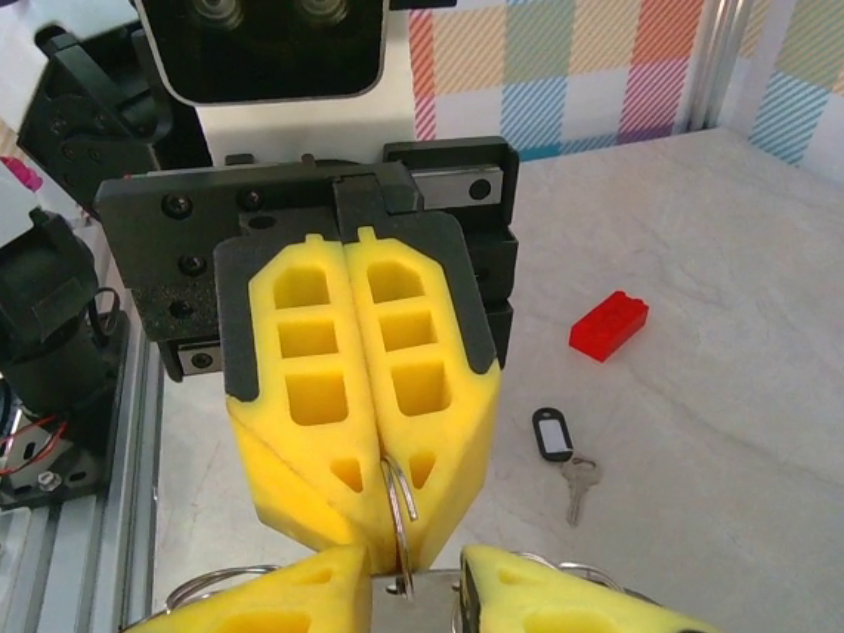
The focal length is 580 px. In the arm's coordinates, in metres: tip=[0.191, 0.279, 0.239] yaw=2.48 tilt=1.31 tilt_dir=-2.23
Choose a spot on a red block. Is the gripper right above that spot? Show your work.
Red block: pixel (609, 324)
Going straight down, the gripper lands at: (416, 576)
Offset right in the picture ≈ 0.150 m
Offset up in the picture ≈ 0.310 m
Picture right, in the arm's axes = (cos(yaw), sin(yaw)) = (cos(2.48), sin(2.48)) = (-0.789, 0.614)
Picture up, in the arm's axes = (-sin(yaw), cos(yaw)) = (-0.614, -0.789)
Move = offset right * picture right + offset up * picture up = 0.150 * (-0.789, 0.614) + 0.310 * (-0.614, -0.789) = (-0.309, -0.152) m
Target = tip + move = (0.191, 0.279) + (-0.309, -0.152) = (-0.118, 0.127) m
Length of the move = sqrt((-0.309)^2 + (-0.152)^2) = 0.344 m
Lined up (within 0.02 m)? 0.344 >= 0.02, so no
